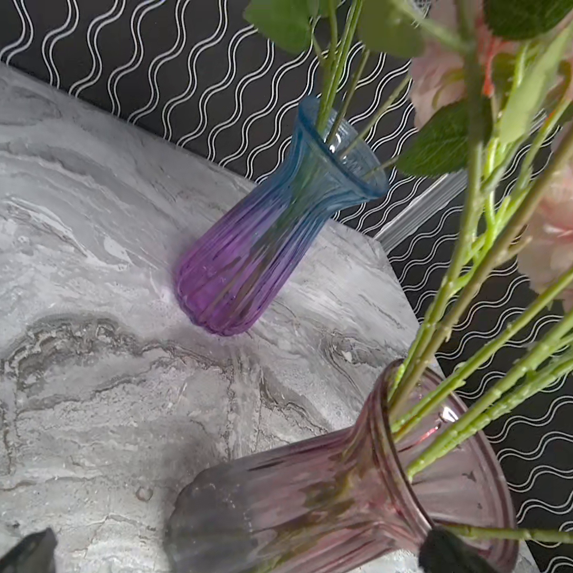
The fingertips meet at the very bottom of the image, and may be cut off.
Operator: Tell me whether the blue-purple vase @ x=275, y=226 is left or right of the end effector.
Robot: right
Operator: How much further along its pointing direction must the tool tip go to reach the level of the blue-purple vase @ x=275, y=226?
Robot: approximately 300 mm
